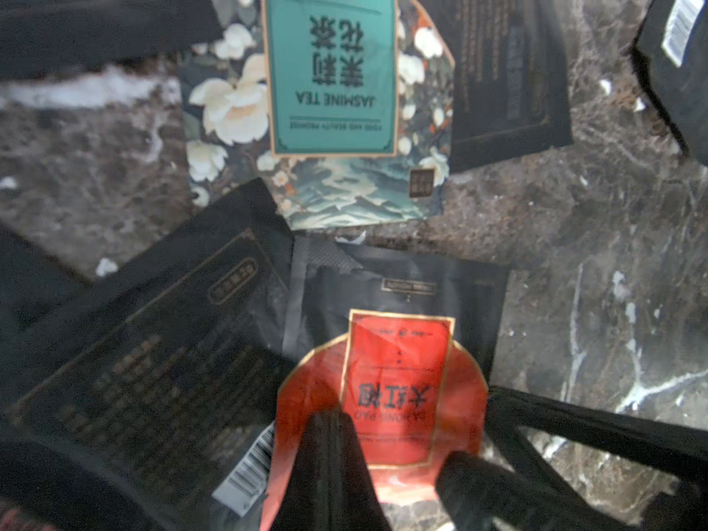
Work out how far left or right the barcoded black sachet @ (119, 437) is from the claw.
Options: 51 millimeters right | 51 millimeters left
51 millimeters left
